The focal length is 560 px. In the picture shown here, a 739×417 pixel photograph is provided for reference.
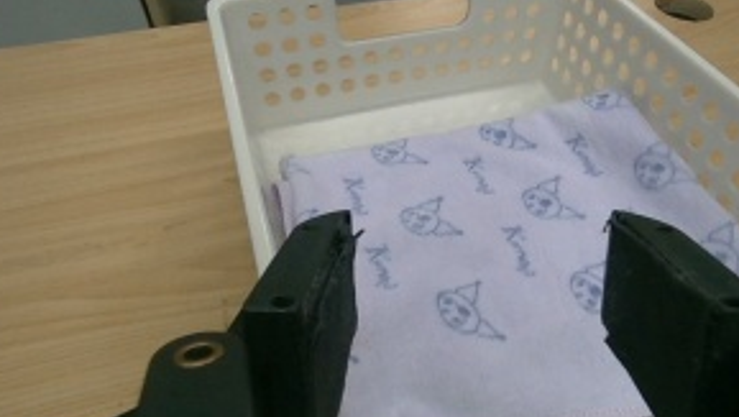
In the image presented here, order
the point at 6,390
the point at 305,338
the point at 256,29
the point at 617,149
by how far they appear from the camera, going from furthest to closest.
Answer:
the point at 256,29 > the point at 617,149 > the point at 6,390 > the point at 305,338

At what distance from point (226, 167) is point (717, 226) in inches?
10.17

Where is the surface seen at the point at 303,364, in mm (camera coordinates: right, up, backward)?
(-8, -20, -72)

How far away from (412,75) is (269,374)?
295 mm

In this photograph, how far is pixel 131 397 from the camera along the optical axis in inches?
9.24

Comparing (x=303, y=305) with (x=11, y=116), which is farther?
(x=11, y=116)

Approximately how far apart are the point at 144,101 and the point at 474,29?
217mm

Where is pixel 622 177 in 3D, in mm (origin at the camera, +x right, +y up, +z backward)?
(127, 15, -268)

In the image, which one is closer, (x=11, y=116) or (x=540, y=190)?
(x=540, y=190)

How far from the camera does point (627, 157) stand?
0.272m

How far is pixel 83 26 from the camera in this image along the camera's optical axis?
128.7cm

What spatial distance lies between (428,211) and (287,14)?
5.28 inches

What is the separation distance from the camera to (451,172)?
10.82 inches

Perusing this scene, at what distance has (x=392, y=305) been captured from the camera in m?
0.217

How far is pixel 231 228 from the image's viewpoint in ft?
0.975

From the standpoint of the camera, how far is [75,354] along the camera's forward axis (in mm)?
250

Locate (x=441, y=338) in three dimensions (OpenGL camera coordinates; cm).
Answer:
(2.8, -5.0, -20.9)

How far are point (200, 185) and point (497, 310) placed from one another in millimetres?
185

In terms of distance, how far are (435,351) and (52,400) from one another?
15.8 cm

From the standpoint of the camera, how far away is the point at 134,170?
0.331 meters

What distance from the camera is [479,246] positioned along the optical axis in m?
0.240

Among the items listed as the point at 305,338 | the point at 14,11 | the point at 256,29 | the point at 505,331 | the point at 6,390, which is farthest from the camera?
the point at 14,11

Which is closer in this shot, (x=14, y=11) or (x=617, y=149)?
(x=617, y=149)
